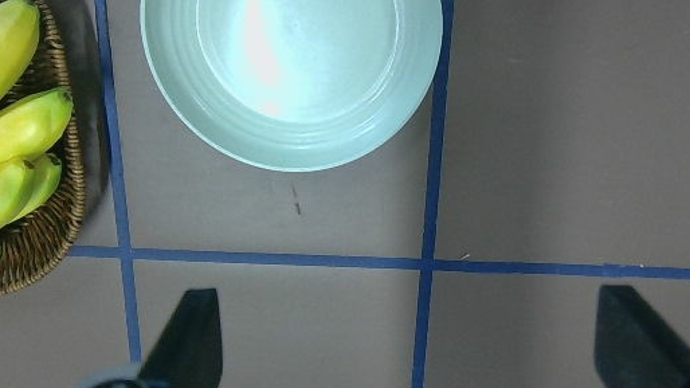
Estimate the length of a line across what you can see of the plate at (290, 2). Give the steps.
True size ≈ 19.5 cm
Opposite edges: (141, 19), (440, 19)
Size in pixels = 440 - 141 = 299 px
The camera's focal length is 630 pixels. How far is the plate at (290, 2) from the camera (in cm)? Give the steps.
Depth = focal length · true size / size in pixels = 630 · 19.5 / 299 = 41.1 cm
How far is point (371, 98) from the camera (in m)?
0.435
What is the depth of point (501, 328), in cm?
50.7
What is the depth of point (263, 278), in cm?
49.8
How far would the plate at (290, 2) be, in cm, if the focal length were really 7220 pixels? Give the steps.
Depth = focal length · true size / size in pixels = 7220 · 19.5 / 299 = 470.9 cm
